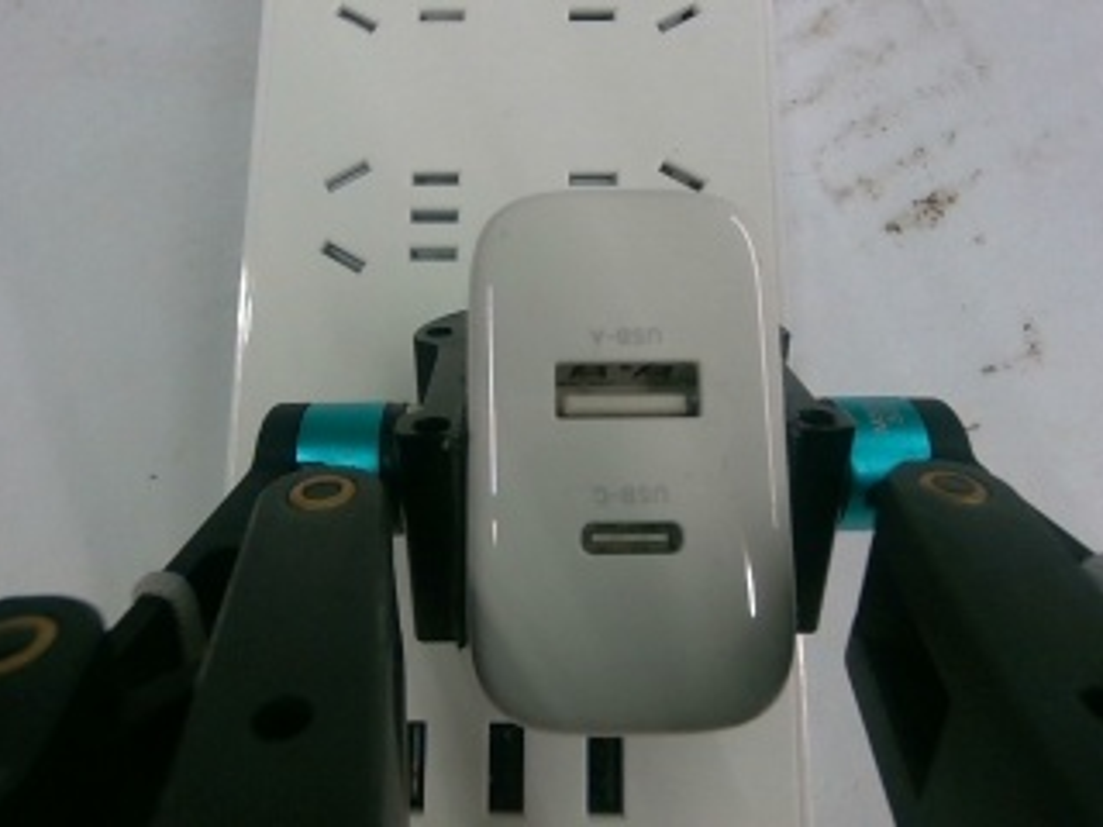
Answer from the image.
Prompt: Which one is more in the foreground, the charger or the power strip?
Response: Going with the charger.

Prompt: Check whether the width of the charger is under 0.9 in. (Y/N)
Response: N

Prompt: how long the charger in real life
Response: Around 2.3 in, longest side.

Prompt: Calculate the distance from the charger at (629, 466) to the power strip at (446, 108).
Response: 2.9 in or so.

